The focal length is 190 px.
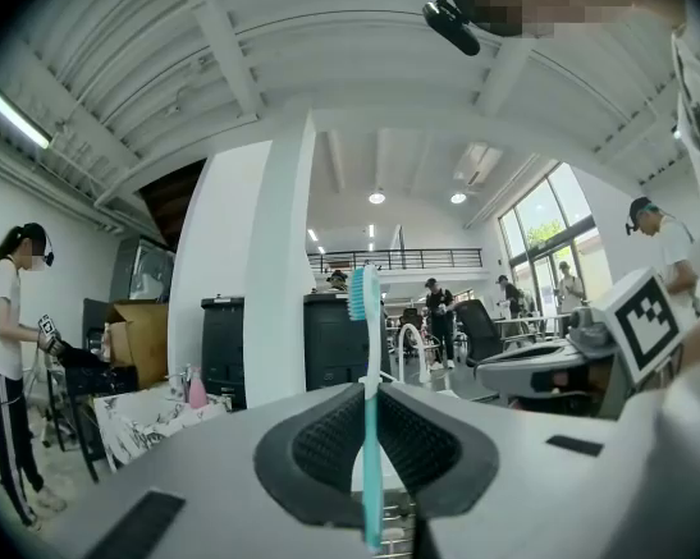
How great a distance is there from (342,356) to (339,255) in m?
6.29

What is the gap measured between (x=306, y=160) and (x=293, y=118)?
378 mm

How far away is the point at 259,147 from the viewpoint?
173.4 centimetres

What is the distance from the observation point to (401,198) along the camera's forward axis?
275.19 inches

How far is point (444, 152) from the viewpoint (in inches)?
184.76

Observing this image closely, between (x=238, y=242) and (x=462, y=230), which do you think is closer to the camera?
(x=238, y=242)

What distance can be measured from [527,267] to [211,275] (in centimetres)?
700.5

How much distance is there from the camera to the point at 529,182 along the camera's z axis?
366.7 cm

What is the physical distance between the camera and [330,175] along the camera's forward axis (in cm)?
646.1

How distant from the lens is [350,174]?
250.64 inches

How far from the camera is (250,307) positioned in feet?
2.69

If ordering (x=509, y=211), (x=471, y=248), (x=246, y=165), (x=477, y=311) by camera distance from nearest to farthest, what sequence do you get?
(x=477, y=311) < (x=246, y=165) < (x=509, y=211) < (x=471, y=248)

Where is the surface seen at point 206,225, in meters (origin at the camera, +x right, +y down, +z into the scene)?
(-1.199, -0.449, 1.409)

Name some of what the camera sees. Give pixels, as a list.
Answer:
- teal toothbrush (367, 407)

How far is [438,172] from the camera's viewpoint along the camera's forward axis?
543.2cm

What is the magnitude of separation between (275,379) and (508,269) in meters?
6.97

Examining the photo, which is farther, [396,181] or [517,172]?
[396,181]

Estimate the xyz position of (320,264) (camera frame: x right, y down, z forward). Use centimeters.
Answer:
(-104.2, -54.4, 679.7)
